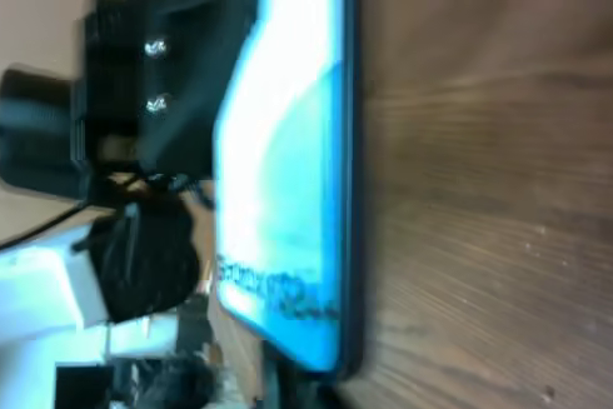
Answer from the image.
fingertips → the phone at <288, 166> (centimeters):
5
